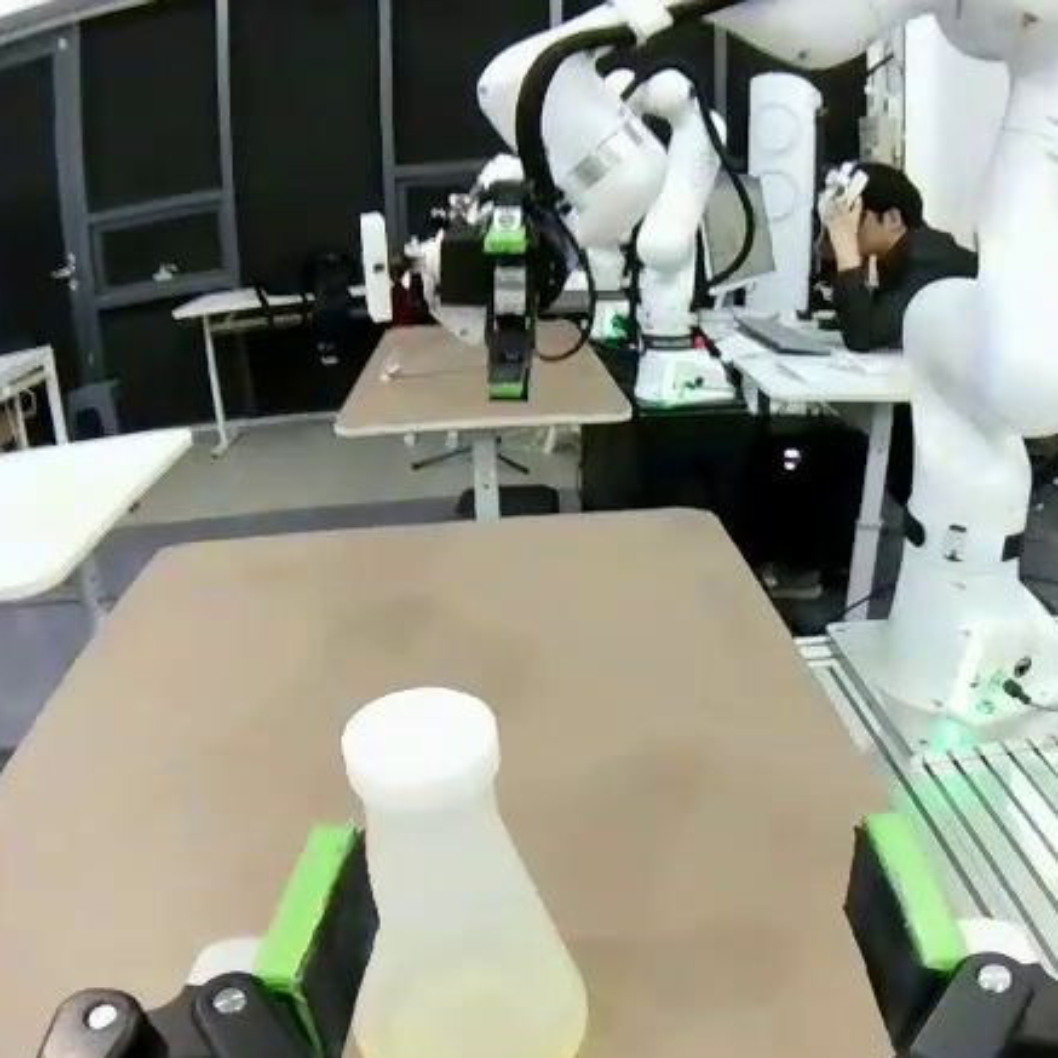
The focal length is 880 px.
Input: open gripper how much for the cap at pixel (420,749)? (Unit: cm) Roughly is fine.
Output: approximately 5cm
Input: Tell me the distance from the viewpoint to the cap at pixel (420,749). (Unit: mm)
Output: approximately 273mm
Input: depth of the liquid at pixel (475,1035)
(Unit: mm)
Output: approximately 306mm
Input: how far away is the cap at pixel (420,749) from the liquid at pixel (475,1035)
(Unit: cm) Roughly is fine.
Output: approximately 12cm
